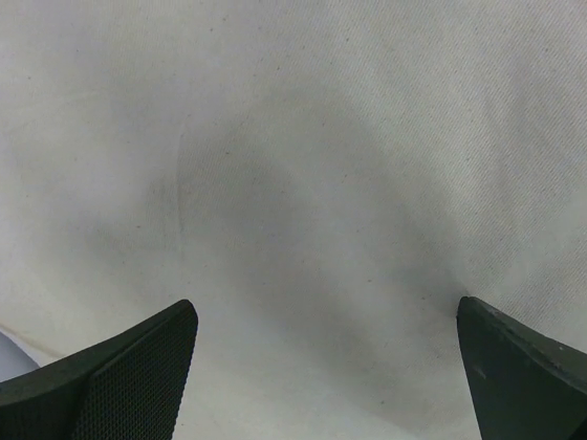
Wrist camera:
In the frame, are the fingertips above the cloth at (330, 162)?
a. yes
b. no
b

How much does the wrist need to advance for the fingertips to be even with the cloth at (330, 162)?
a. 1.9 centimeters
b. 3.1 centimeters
b

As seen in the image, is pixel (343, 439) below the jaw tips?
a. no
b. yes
b

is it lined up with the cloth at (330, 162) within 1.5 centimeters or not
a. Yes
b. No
b

